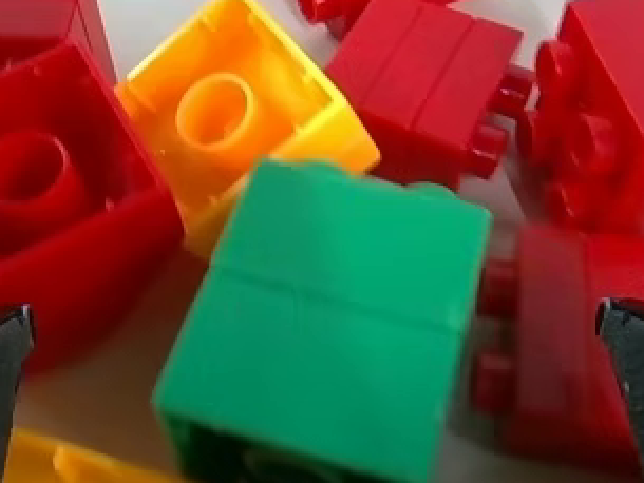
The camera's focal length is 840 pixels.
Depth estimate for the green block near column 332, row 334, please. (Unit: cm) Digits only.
10.1
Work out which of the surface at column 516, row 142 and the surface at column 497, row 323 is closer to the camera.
surface at column 497, row 323
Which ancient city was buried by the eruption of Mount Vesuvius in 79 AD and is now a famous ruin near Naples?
Pompeii was buried by the eruption of Mount Vesuvius in 79 AD.
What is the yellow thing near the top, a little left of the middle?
A hollow toy building brick
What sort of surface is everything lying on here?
A pale, whitish surface
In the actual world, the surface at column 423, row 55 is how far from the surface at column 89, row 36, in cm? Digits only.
5.8
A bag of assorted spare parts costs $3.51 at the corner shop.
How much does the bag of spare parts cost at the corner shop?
The bag of spare parts costs $3.51.
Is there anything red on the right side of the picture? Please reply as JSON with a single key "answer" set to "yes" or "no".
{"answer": "yes"}
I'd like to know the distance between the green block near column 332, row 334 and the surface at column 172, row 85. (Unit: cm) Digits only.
5.8
